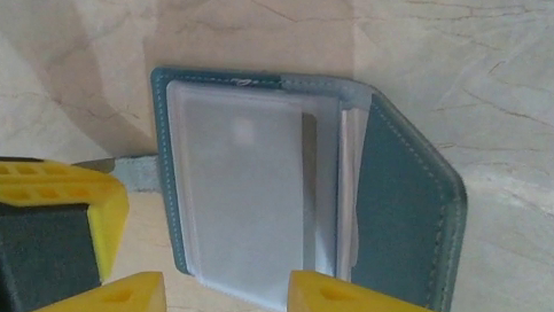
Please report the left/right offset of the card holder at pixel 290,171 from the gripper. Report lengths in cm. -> About 2.4 cm right, I think.
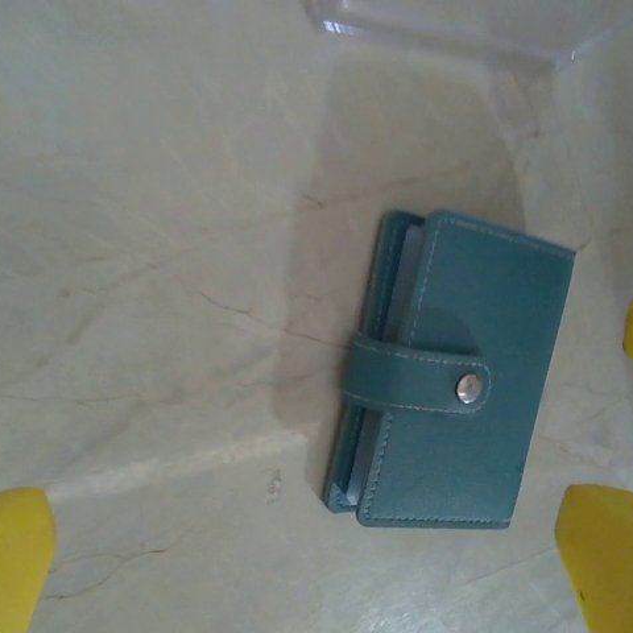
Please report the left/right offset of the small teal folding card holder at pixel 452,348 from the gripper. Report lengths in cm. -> About 4.8 cm right, I think.
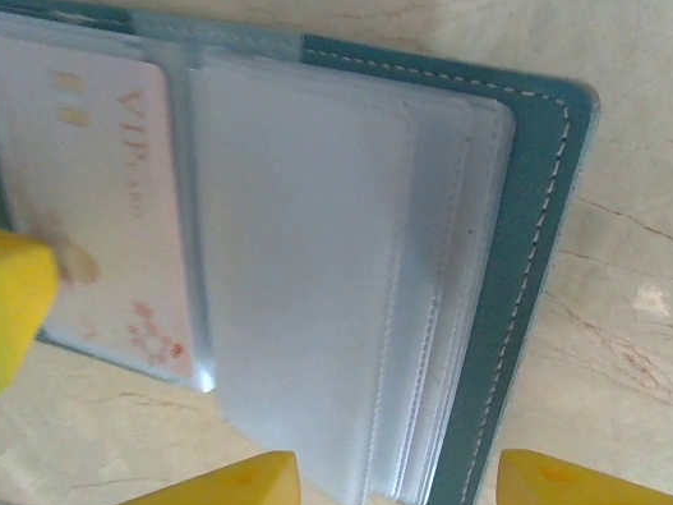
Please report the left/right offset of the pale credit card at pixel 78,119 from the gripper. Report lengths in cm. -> About 7.6 cm left, I think.
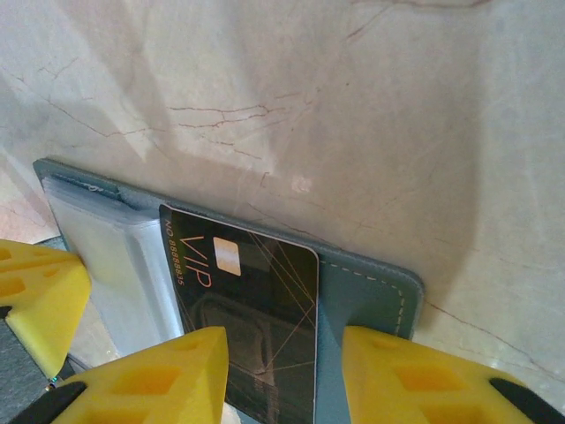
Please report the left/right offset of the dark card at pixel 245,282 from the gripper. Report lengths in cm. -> About 1.1 cm left, I think.
